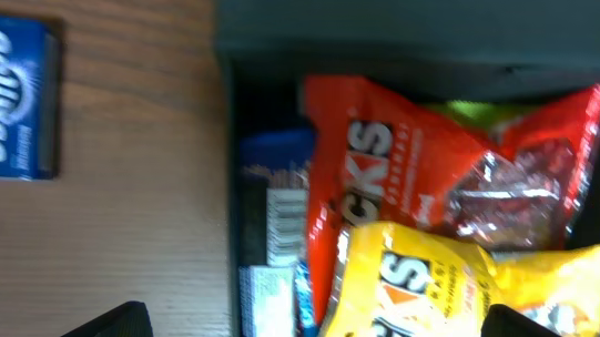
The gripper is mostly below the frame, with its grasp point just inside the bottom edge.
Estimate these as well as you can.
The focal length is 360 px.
Shift needed to aim at the box at 459,47, excluding any forward motion?
(A) 0.06 m right and 0.06 m up
(B) 0.06 m left and 0.06 m down
(C) 0.06 m right and 0.06 m down
(D) 0.06 m left and 0.06 m up
-> (A) 0.06 m right and 0.06 m up
Determine the axial distance between the fingertips and the box at 459,47.
(A) 0.17 m
(B) 0.09 m
-> (B) 0.09 m
